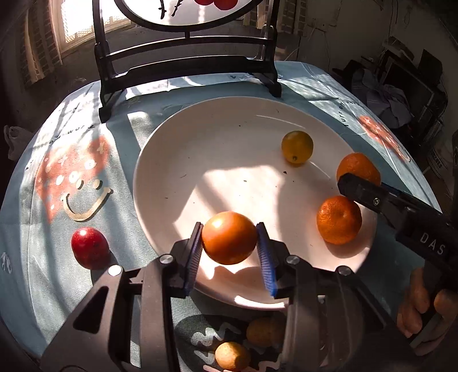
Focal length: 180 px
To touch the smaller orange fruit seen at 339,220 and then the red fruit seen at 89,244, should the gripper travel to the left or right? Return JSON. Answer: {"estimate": "left"}
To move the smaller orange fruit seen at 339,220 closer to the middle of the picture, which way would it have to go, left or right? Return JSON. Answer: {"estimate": "left"}
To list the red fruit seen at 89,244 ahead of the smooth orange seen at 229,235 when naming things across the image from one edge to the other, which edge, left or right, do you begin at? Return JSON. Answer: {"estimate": "left"}
